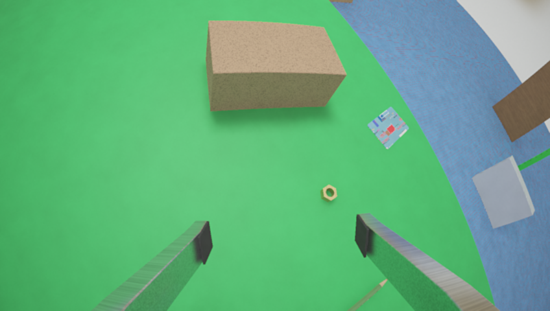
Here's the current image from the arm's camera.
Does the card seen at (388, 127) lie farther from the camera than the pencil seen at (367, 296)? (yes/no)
yes
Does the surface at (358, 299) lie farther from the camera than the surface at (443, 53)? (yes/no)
no
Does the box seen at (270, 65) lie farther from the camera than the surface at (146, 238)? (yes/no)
yes
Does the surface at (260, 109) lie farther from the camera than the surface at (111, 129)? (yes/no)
yes
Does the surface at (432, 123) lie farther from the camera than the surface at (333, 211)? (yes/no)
yes
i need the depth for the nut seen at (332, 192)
Around 35 cm.
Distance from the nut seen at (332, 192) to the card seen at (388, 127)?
My estimate is 18 cm.
